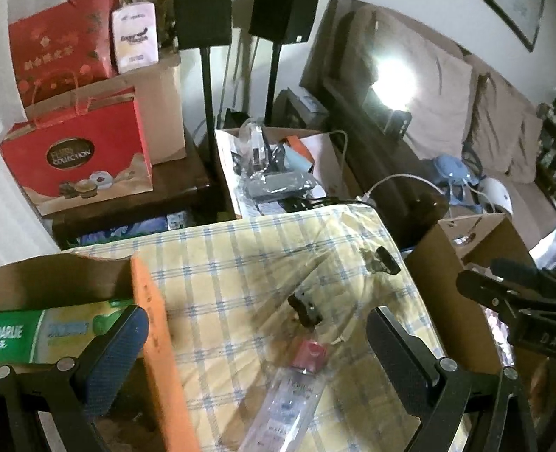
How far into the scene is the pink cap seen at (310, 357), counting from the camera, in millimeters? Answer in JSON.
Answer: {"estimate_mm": 202}
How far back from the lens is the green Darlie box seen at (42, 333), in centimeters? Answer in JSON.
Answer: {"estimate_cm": 14.6}
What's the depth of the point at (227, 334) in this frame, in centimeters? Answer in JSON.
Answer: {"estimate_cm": 22.2}
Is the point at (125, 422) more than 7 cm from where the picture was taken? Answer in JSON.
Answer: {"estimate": true}
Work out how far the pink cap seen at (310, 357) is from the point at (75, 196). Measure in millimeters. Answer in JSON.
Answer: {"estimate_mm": 558}
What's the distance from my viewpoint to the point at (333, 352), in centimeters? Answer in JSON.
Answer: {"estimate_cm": 22.5}
